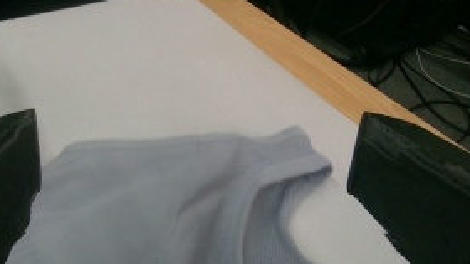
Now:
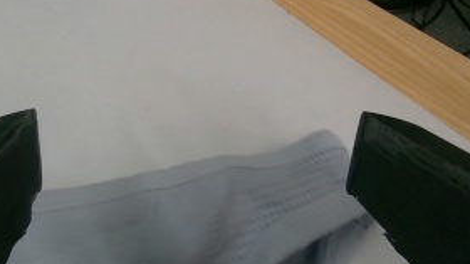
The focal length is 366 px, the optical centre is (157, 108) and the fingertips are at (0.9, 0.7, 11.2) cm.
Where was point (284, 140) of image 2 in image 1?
[262, 134]
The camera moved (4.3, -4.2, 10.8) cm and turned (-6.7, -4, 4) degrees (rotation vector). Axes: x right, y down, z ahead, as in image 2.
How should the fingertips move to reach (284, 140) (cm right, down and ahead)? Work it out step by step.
Match in image 1: (262, 134)
Lens distortion: small
Corrected for the turn = (262, 134) rotated by (6.7, 4, -4) degrees = (290, 83)
Disparity in y = 83 - 140 = -57 px
Pixels from centre = 83 - 108 = -25 px
Depth = (focal length · move down - pixels from centre · move ahead) / disparity = (366 · (-4.2) - (-25) · 10.8) / (-57) = (-1537.2 - (-270)) / (-57) = -1267.2 / (-57) = 22.2 cm
Right of the camera = (x - centre x) · depth / focal length = (284 - 157) · 22.2 / 366 = 7.7 cm
Down from the camera = (y - centre y) · depth / focal length = (140 - 108) · 22.2 / 366 = 1.9 cm
From the fingertips = (right, down, depth) - fingertips = (7.7, 1.9, 22.2) - (0.9, 0.7, 11.2) = (6.8, 1.2, 11.0) cm
If I closed now, would that point be between the fingertips? no
